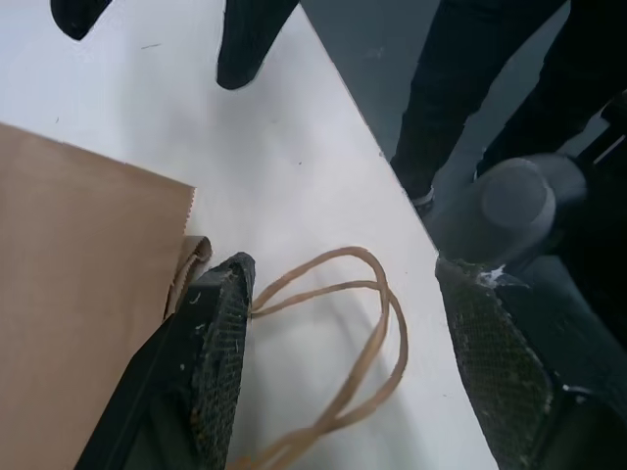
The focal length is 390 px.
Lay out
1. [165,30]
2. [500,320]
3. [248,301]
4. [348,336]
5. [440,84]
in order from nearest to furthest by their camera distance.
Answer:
[500,320], [248,301], [348,336], [165,30], [440,84]

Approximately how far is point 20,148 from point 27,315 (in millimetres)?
52

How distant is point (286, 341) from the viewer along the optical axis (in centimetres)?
17.3

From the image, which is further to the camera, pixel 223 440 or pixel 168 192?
pixel 168 192

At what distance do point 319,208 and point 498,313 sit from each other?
0.146 meters

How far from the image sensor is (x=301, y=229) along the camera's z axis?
20.3 cm

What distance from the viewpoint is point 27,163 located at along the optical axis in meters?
0.117

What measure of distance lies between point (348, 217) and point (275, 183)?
0.155ft

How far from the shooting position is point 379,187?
0.707 feet

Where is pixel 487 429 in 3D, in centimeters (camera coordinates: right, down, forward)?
(3.5, 3.8, 7.6)

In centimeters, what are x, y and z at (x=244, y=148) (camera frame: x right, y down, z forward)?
(-4.2, -5.4, 23.6)

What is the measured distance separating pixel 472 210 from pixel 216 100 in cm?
24.6

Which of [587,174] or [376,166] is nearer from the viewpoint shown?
[376,166]

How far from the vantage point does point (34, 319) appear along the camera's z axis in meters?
0.104

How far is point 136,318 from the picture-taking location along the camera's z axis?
0.114 meters

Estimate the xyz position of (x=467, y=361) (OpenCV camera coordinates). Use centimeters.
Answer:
(3.4, 2.7, 8.4)

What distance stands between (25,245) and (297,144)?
157 mm

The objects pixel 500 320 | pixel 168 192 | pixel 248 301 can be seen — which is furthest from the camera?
pixel 168 192

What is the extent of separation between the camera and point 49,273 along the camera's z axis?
110 millimetres

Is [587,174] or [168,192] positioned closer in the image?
[168,192]

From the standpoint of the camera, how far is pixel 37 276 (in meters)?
0.109

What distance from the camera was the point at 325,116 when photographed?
9.77 inches

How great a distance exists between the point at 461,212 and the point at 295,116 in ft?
0.668
